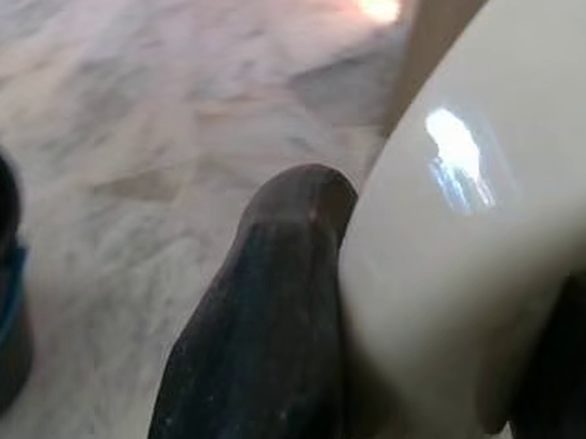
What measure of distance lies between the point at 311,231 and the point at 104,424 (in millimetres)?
832

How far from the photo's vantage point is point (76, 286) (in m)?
0.927

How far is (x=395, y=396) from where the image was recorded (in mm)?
66

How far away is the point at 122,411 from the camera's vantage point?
83.8 cm

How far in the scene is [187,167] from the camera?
1.100 meters

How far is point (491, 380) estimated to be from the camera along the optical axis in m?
0.065

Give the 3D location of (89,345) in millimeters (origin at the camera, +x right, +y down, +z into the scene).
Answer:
(-263, 163, 880)

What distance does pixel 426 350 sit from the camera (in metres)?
0.061

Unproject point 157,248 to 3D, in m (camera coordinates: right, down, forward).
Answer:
(-0.198, 0.040, 0.983)

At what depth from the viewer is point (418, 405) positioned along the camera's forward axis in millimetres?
67

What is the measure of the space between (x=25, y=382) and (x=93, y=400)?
8.9cm

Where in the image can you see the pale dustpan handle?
(570, 165)

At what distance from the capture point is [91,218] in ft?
3.294
